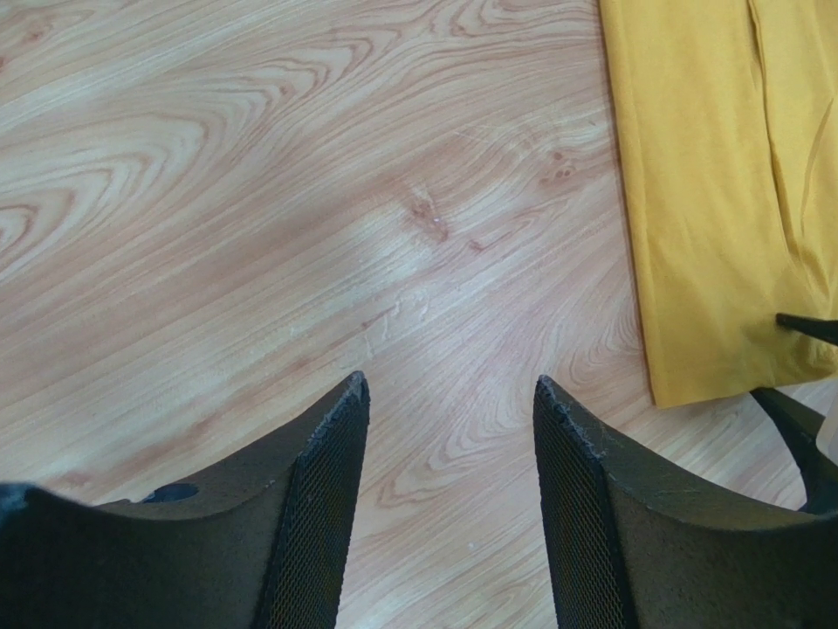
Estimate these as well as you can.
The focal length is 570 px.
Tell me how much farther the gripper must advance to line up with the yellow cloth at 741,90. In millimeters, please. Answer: 286
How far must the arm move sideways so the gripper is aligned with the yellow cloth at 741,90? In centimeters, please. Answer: right: 19.5
